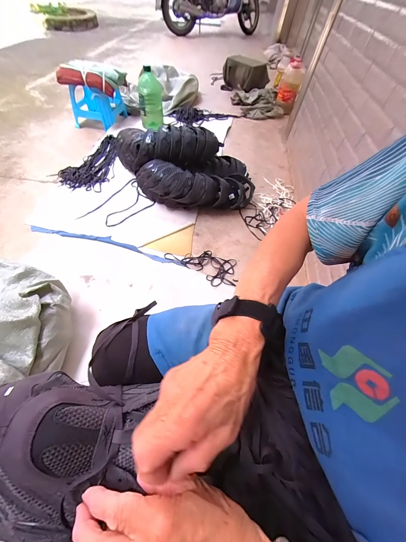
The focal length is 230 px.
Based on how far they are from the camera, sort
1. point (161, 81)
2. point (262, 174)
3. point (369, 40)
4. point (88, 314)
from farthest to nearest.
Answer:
point (161, 81) > point (262, 174) > point (369, 40) > point (88, 314)

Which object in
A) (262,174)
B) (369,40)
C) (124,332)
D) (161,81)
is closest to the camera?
(124,332)

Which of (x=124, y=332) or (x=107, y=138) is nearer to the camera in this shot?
(x=124, y=332)

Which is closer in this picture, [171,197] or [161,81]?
[171,197]

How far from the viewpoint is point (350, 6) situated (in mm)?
1192

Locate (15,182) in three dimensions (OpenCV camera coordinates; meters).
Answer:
(-1.046, -0.494, 1.290)

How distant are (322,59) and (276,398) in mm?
2047

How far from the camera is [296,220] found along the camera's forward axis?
28.8cm

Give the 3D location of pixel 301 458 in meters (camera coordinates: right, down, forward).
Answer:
(0.109, 0.207, 0.255)

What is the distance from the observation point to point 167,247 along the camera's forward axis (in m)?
1.042

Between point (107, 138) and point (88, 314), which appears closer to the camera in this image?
point (88, 314)

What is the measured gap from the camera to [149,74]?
163.1 centimetres

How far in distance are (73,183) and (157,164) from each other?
0.523 metres

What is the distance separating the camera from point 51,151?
155.6 cm

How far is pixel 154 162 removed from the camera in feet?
3.646

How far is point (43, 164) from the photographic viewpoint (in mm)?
1442

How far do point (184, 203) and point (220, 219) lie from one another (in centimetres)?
20.2

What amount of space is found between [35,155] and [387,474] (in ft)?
6.673

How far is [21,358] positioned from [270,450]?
62.1 centimetres

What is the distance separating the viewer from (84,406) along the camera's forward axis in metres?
0.230

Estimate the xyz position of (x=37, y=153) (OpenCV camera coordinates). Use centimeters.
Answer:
(-109.9, -78.2, 153.5)

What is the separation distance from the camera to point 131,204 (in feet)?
3.934

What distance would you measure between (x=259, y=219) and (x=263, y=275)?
3.301 feet
